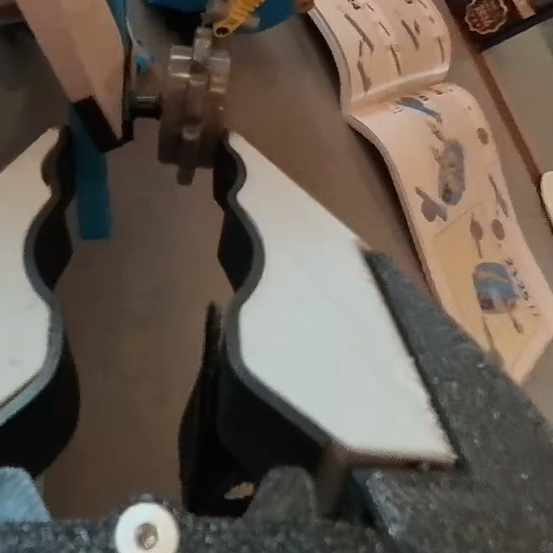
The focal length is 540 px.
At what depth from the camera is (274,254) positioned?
9.5 centimetres

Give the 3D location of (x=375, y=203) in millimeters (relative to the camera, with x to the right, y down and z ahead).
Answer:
(50, -45, 321)

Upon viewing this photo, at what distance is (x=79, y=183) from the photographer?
0.13 meters

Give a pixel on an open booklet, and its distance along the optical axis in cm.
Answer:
(451,174), 36.1 cm

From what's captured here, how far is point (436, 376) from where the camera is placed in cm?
8.1

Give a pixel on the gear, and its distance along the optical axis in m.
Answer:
(193, 105), 0.118 m

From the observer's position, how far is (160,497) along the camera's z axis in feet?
0.63

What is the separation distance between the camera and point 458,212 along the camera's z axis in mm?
363

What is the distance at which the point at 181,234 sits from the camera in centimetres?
22.0

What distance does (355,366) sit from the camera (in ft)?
0.26

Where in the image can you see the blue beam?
[94, 194]

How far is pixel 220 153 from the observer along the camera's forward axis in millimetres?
123
